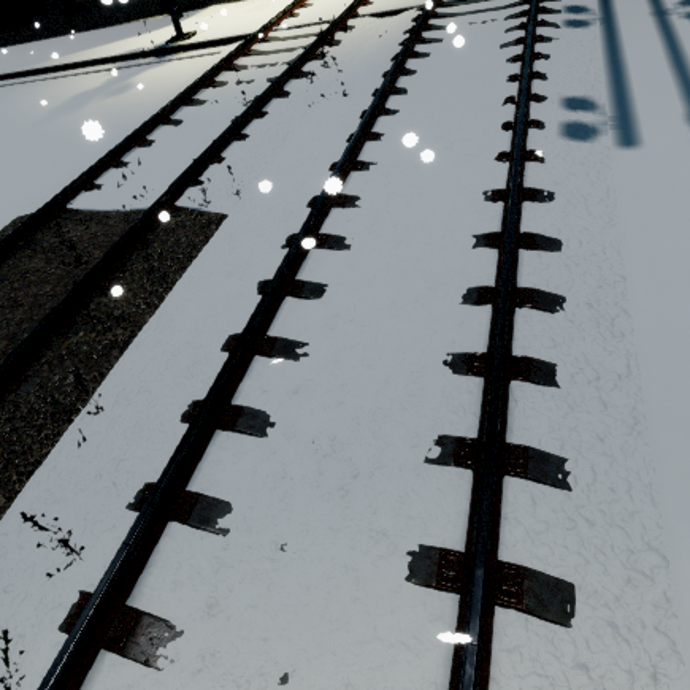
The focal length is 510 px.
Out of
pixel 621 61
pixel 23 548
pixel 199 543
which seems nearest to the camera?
pixel 199 543

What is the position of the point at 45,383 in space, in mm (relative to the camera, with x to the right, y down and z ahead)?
(-2958, 373, 4785)

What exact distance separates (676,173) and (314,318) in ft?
13.7

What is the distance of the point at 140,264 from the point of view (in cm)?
605

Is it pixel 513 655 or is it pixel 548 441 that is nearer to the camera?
pixel 513 655

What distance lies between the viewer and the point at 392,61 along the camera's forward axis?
9.27 metres

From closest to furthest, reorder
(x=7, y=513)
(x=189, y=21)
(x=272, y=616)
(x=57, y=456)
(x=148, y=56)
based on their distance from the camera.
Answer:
(x=272, y=616), (x=7, y=513), (x=57, y=456), (x=148, y=56), (x=189, y=21)

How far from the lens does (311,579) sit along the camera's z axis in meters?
3.06

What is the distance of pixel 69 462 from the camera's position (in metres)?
4.08

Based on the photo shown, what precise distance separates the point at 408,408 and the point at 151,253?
4110 millimetres

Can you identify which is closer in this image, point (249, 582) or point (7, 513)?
point (249, 582)

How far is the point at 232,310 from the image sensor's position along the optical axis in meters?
4.97

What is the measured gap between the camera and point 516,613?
278 centimetres

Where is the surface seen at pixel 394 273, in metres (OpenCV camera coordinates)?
(0.46, -0.70, 4.97)

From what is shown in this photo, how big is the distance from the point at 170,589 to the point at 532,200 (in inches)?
190

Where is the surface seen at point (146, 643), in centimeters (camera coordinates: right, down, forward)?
(-116, 172, 291)

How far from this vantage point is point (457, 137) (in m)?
6.74

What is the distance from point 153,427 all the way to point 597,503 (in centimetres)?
321

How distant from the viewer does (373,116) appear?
751 cm

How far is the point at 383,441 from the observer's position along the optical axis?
3.63 metres

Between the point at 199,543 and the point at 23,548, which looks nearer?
the point at 199,543

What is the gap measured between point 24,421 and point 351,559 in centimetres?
334

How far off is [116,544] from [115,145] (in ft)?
27.5
